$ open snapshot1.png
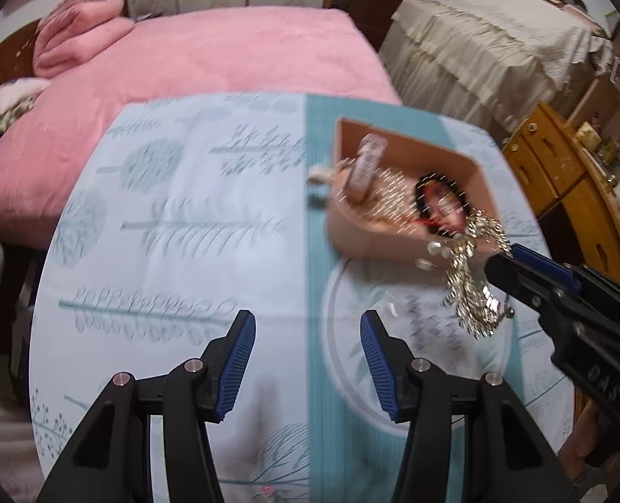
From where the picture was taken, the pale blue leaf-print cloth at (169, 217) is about 215 mm away.
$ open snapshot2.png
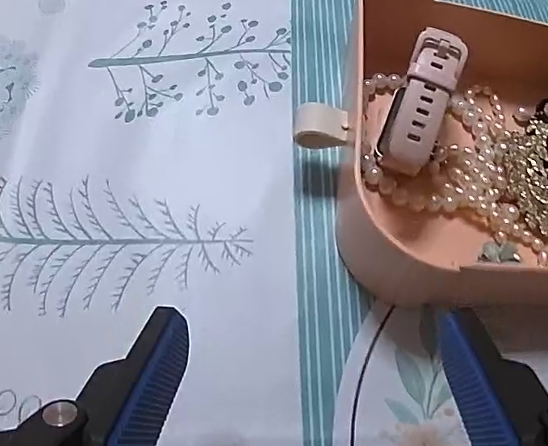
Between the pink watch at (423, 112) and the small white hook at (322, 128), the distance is 40 mm.
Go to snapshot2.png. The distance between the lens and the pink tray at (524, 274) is 152 mm.
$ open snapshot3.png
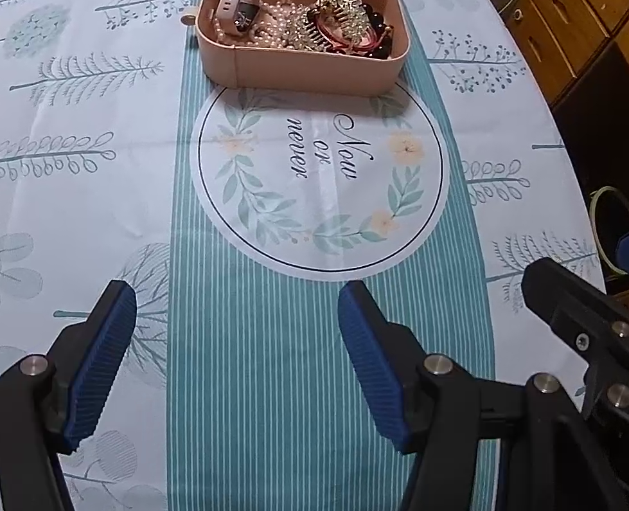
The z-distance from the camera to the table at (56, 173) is 259 mm.
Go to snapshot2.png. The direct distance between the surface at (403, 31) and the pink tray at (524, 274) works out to 130 mm.
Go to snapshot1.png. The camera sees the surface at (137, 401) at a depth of 61 mm.
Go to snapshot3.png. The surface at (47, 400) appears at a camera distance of 67 mm.
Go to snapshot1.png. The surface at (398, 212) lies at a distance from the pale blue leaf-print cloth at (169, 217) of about 220 mm.
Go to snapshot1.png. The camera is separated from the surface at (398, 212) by 240 mm.
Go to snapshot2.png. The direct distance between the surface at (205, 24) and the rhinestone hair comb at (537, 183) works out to 189 mm.
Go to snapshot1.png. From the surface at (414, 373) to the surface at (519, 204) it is 383 mm.
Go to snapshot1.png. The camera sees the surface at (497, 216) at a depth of 210 mm.
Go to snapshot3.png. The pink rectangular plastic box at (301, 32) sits 310 mm from the camera.
